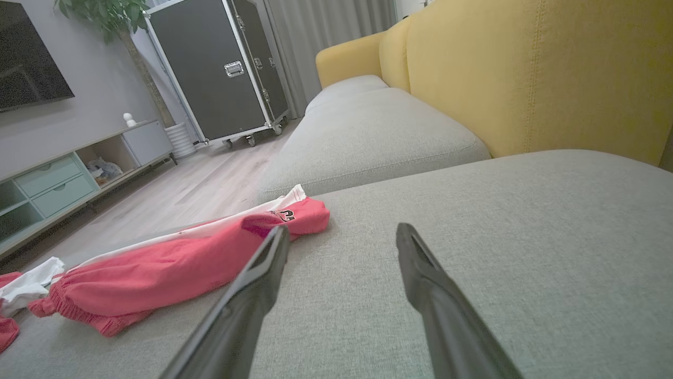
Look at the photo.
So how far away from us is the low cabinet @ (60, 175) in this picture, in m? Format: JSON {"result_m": 1.74}
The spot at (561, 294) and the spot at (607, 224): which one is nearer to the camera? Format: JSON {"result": "spot at (561, 294)"}
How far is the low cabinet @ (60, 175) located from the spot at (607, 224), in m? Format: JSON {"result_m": 2.59}
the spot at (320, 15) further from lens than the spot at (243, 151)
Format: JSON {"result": true}
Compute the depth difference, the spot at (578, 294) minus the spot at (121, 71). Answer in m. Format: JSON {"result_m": -2.64}
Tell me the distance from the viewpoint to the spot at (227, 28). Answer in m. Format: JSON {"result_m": 2.25}
